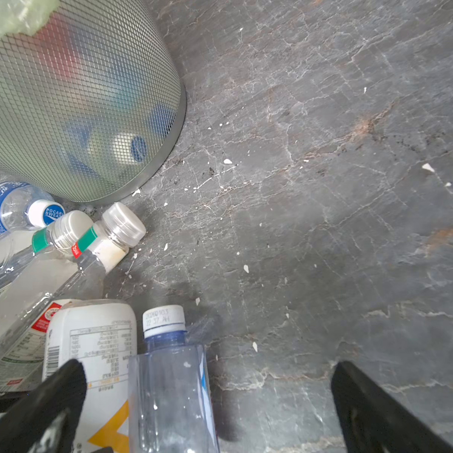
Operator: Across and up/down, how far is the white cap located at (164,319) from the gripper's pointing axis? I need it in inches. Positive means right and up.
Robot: [-1.2, -2.0]
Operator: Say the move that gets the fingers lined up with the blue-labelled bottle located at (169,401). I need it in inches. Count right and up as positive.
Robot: [-0.9, -2.9]
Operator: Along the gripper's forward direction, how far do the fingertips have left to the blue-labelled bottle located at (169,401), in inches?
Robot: 1.3
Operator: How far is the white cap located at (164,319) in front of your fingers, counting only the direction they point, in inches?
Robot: 2.9
